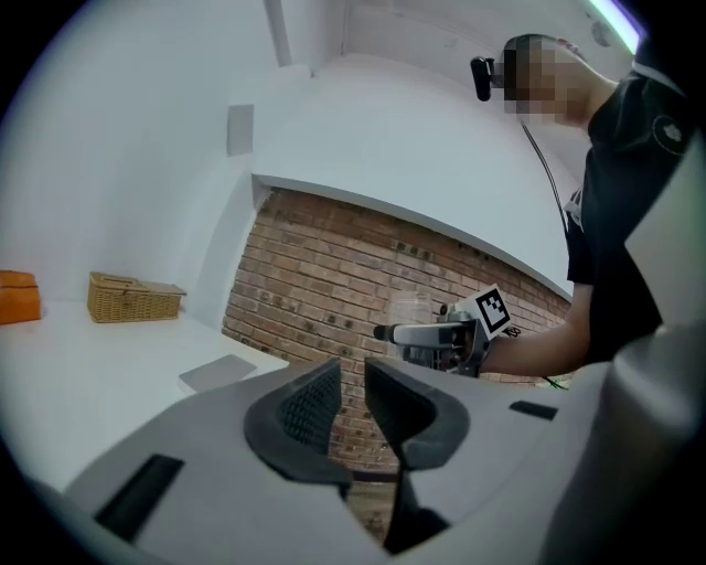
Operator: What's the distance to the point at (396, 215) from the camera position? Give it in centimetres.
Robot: Roughly 69.4 centimetres
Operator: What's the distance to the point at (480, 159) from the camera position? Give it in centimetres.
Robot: Roughly 59.4 centimetres
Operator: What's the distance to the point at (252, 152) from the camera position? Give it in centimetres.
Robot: Roughly 55.3 centimetres
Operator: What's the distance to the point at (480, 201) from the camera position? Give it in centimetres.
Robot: Roughly 62.3 centimetres
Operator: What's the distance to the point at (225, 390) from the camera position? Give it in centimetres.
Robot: Roughly 6.1 centimetres
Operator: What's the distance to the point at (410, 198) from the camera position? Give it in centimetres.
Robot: Roughly 60.4 centimetres
